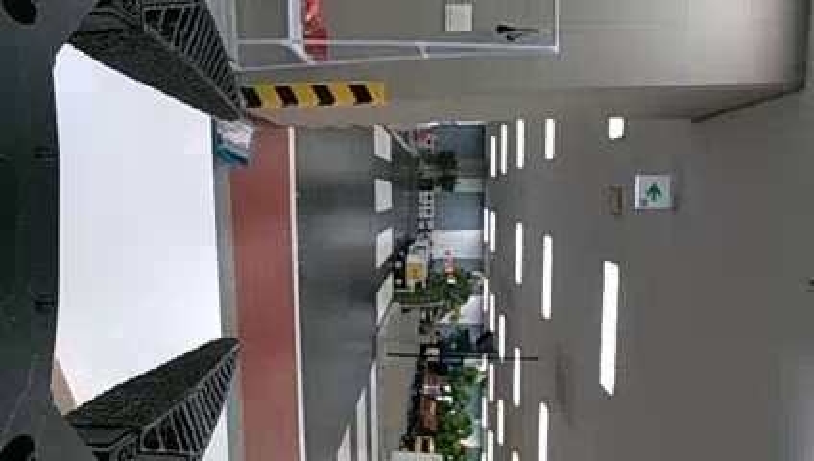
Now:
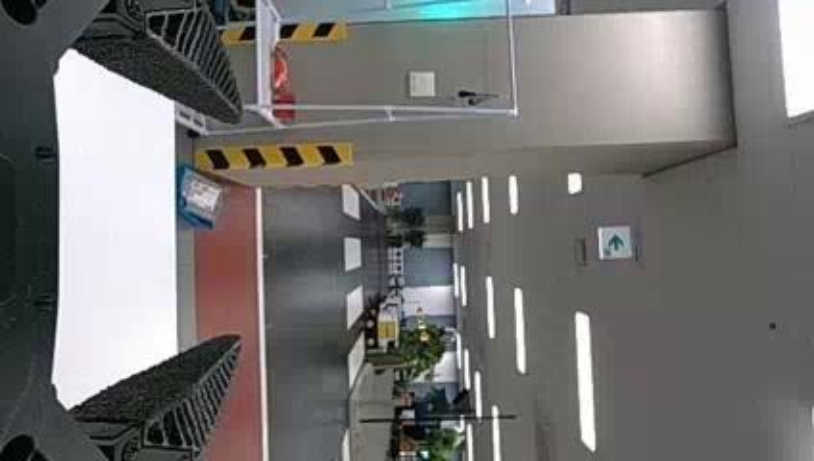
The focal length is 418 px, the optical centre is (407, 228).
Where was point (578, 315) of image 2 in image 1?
[607, 265]
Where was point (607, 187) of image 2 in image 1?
[652, 133]
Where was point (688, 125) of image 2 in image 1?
[749, 66]
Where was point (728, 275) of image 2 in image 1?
[773, 230]
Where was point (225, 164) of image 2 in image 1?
[258, 102]
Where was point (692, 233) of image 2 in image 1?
[738, 184]
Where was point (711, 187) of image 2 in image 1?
[767, 135]
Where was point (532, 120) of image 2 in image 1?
[574, 57]
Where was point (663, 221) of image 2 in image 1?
[708, 171]
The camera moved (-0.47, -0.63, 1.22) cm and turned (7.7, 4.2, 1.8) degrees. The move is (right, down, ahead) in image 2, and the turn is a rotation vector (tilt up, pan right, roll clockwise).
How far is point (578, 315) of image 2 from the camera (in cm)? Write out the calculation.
In image 1: (607, 265)
Lens distortion: small
With the camera's turn undone = (607, 265) rotated by (-7.7, -4.2, -1.8) degrees = (576, 315)
Disparity in x = 576 - 578 = -2 px, too small to triangulate
Depth by eye ≈ 405.0 cm
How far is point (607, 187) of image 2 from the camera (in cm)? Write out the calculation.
In image 1: (652, 133)
Lens distortion: small
With the camera's turn undone = (652, 133) rotated by (-7.7, -4.2, -1.8) degrees = (606, 186)
Disparity in x = 606 - 607 = -1 px, too small to triangulate
Depth by eye ≈ 340.1 cm
